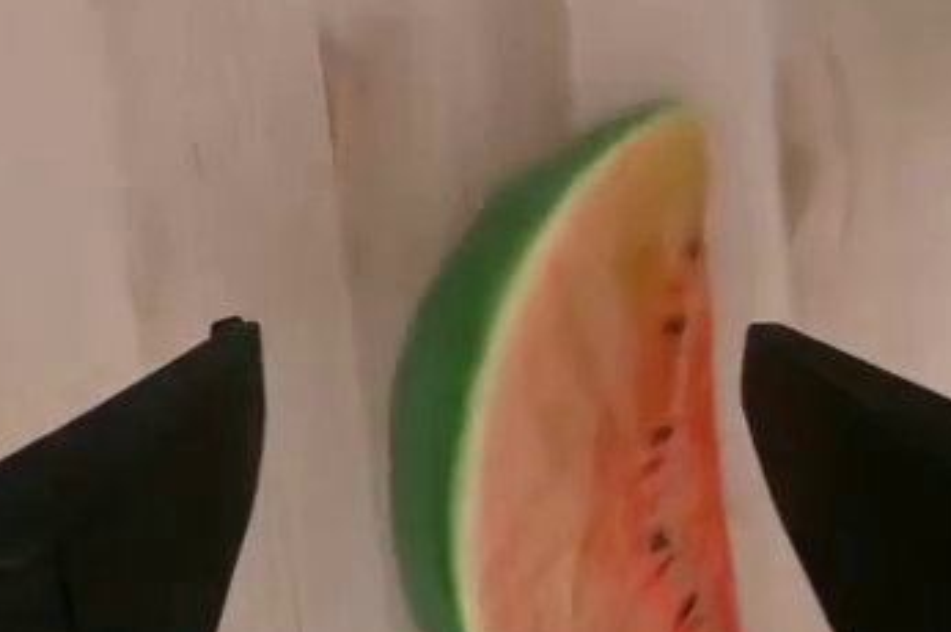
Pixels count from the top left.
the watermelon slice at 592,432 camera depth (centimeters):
15
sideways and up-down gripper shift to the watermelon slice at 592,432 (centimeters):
right 2, down 4
